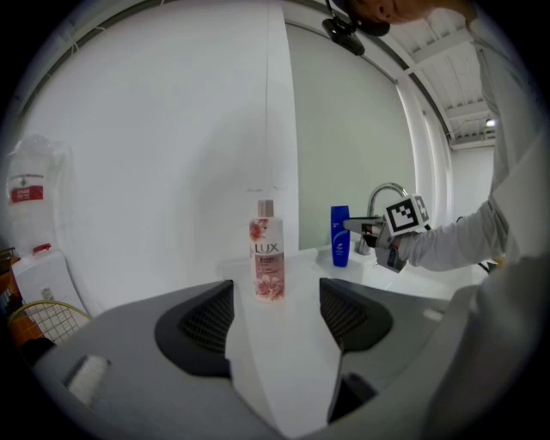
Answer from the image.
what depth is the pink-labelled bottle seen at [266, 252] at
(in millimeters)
It's 241 mm away.

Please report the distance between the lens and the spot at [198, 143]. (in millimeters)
Maybe 290 mm.

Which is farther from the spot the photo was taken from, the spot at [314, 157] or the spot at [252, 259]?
My answer is the spot at [314, 157].

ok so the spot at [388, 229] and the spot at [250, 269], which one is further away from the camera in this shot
The more distant is the spot at [250, 269].

